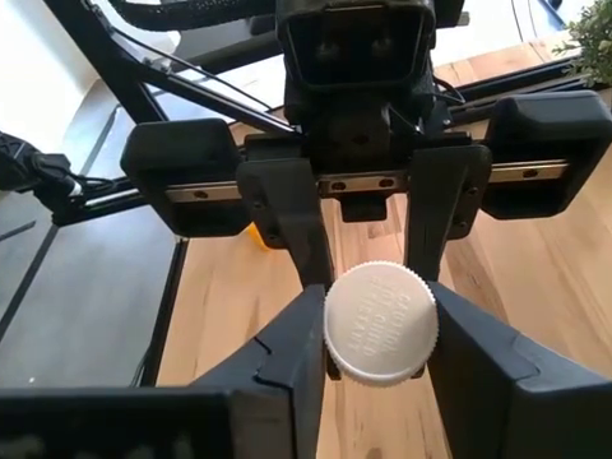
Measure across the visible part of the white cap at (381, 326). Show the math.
Physical size ≈ 2.8 cm
Edges: (381, 262), (381, 385)
Size in pixels = 385 - 262 = 123 px
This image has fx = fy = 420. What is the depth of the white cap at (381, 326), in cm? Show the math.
Depth = focal length × physical size / size in pixels = 420 × 2.8 / 123 = 9.6 cm
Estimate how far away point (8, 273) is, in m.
1.993
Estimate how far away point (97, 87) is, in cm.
332.9
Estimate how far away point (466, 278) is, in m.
0.460
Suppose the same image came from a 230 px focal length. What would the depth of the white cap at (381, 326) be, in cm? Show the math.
Depth = focal length × physical size / size in pixels = 230 × 2.8 / 123 = 5.2 cm
